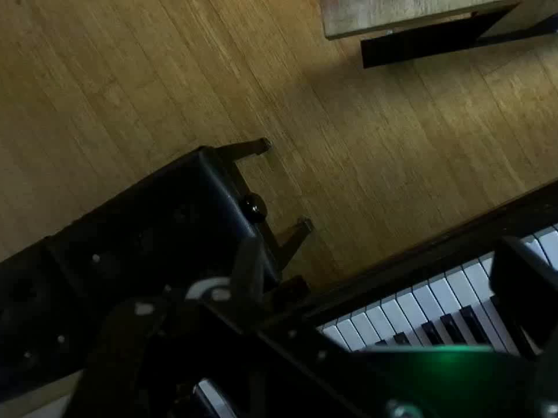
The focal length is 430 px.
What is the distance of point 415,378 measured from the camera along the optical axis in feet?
0.288

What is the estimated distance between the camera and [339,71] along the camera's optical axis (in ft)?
4.002

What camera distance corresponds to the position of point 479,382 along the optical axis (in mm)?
86

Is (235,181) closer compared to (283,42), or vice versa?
(235,181)

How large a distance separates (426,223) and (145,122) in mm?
932

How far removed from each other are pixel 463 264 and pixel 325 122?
80.2 centimetres

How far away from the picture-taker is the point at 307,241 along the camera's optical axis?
4.539 feet

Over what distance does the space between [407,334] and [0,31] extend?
1561 mm

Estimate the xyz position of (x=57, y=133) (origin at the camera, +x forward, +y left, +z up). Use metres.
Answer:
(1.474, 0.748, 0.257)

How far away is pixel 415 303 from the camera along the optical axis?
1.839ft

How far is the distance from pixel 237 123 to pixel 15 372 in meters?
0.917

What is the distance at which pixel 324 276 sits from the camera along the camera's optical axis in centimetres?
139.8

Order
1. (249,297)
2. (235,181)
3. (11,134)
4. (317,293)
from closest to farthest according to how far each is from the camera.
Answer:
(249,297) < (317,293) < (235,181) < (11,134)

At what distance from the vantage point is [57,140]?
148.3 cm

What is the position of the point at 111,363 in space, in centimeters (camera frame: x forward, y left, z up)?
(9.2, 3.5, -3.3)

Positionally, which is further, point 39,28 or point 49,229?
point 49,229

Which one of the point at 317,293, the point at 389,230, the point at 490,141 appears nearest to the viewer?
the point at 317,293

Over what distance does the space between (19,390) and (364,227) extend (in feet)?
3.498

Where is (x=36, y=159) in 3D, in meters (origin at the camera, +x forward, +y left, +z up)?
(1.531, 0.849, 0.174)

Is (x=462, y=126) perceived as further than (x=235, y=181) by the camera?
Yes

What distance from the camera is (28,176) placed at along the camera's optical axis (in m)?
1.562

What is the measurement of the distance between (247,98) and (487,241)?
0.929m

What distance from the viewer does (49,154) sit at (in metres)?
1.509
